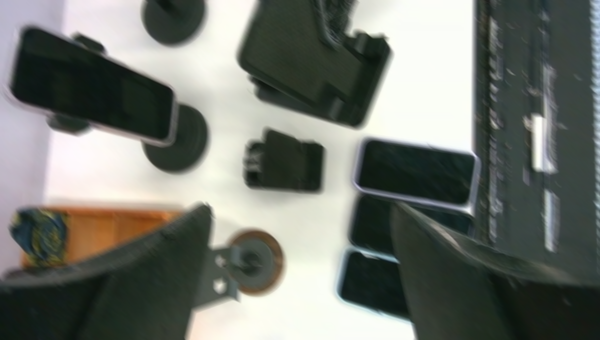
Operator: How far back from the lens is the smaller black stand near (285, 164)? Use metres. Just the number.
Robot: 0.381
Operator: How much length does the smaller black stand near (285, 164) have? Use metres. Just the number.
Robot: 0.107
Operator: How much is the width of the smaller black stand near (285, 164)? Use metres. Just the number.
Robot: 0.069
